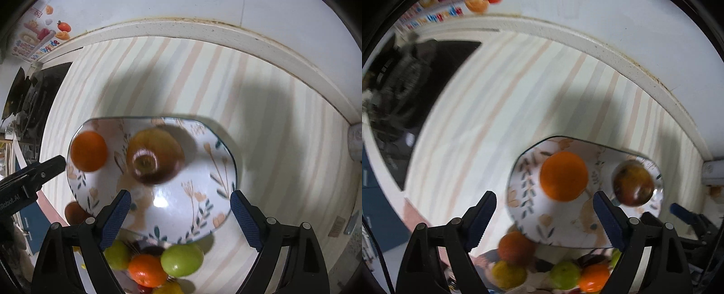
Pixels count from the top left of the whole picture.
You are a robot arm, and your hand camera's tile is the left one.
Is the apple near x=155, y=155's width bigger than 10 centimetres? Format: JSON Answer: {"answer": false}
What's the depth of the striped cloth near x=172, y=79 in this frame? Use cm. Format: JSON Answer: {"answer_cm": 19.4}
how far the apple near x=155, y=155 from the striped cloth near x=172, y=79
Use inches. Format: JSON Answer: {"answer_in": 5.4}
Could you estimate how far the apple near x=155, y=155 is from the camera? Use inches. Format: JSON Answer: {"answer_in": 4.9}
